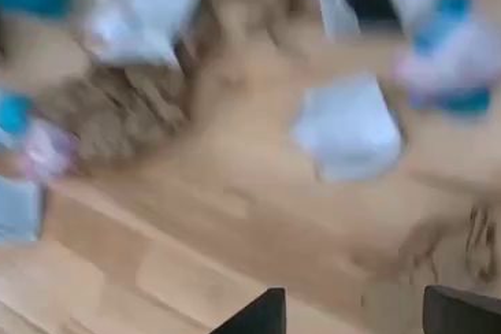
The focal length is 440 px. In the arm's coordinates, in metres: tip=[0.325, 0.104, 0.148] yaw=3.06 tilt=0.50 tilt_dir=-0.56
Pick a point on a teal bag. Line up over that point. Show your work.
Teal bag: at (34, 3)
Going straight down, the gripper lands at: (453, 226)
Gap right in the picture ≈ -0.310 m
Gap up in the picture ≈ 0.156 m
Picture right, in the arm's axes = (cos(yaw), sin(yaw)) = (cos(3.06), sin(3.06)) = (-0.997, 0.082)
Picture up, in the arm's axes = (-sin(yaw), cos(yaw)) = (-0.082, -0.997)
Move = gap right × picture right + gap up × picture up = -0.310 × (-0.997, 0.082) + 0.156 × (-0.082, -0.997) = (0.296, -0.181) m
New position = tip + move = (0.325, 0.104) + (0.296, -0.181) = (0.621, -0.077) m
Length of the move = √(0.296² + (-0.181)²) = 0.347 m
Lined up before moving (within 0.02 m)? 0.347 ≥ 0.02, so no
